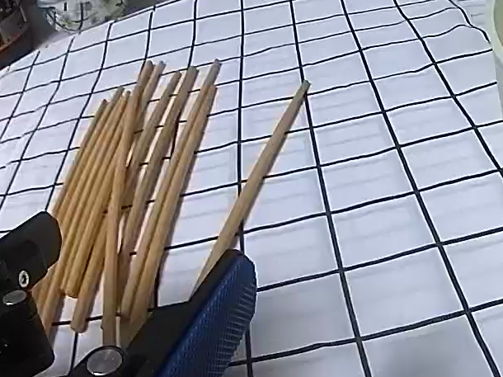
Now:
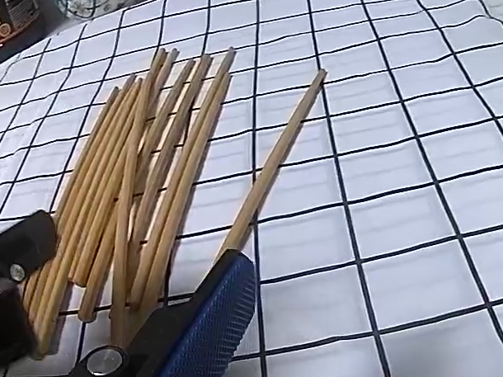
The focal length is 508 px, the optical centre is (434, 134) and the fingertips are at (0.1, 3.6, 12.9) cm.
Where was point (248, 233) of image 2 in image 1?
[234, 243]
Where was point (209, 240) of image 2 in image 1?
[196, 251]
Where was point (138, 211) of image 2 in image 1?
[127, 223]
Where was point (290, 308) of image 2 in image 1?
[275, 317]
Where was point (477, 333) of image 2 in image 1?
[456, 338]
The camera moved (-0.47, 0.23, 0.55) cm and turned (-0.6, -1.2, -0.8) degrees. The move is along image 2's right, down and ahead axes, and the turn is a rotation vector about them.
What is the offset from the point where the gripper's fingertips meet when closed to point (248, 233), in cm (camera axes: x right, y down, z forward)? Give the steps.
Match in image 1: (234, 243)
Lens distortion: too large to triangulate
Depth ≈ 23.8 cm
Right of the camera ≈ -9.3 cm
Down from the camera ≈ 4.9 cm
From the fingertips = (right, down, depth) - fingertips = (-9.3, 4.9, 23.8) - (0.1, 3.6, 12.9) = (-9.4, 1.3, 10.9) cm
Would the fingertips close on that exact spot? no
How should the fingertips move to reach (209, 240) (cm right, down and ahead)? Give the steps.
Match in image 1: (196, 251)
Lens distortion: too large to triangulate
Depth ≈ 23.4 cm
Right of the camera ≈ -11.3 cm
Down from the camera ≈ 5.4 cm
From the fingertips = (right, down, depth) - fingertips = (-11.3, 5.4, 23.4) - (0.1, 3.6, 12.9) = (-11.4, 1.8, 10.5) cm
Would the fingertips close on that exact spot? no
